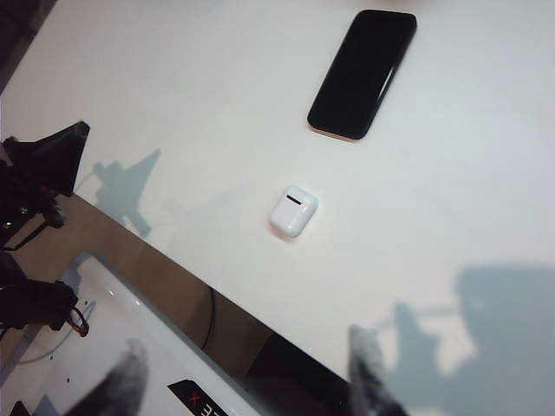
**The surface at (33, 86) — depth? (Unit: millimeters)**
840

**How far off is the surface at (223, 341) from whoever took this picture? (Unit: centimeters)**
128.8

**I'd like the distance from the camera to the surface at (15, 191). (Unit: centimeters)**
43.6

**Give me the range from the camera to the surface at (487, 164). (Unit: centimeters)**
39.7

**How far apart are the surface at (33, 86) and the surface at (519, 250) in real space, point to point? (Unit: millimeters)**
933

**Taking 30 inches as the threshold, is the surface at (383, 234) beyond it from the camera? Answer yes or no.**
No.

